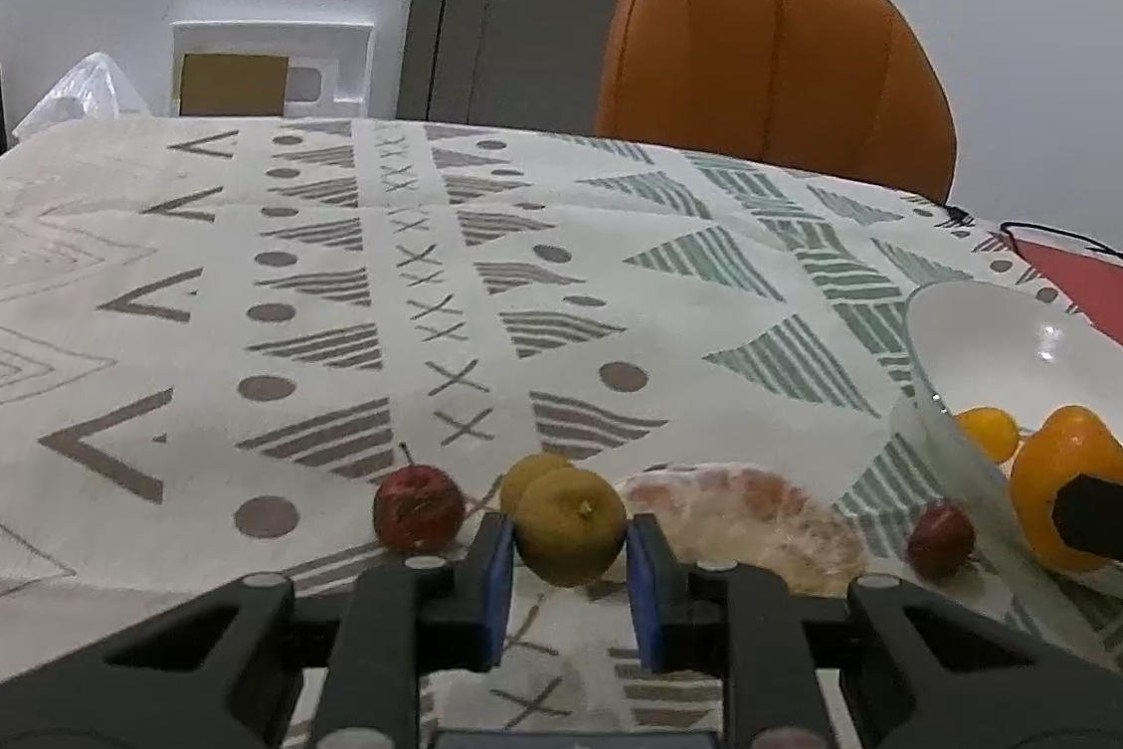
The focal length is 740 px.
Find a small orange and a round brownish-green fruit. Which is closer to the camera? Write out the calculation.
Small orange: at (998, 426), depth ~ 26.4 cm
Round brownish-green fruit: at (567, 515), depth ~ 14.4 cm
Comparison: 14.4 < 26.4
Answer: round brownish-green fruit
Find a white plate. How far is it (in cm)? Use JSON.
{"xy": [987, 344], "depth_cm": 32.9}
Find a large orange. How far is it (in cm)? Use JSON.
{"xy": [1069, 444], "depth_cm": 16.4}
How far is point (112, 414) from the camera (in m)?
0.20
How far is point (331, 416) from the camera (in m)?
0.22
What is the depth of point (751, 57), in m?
0.75
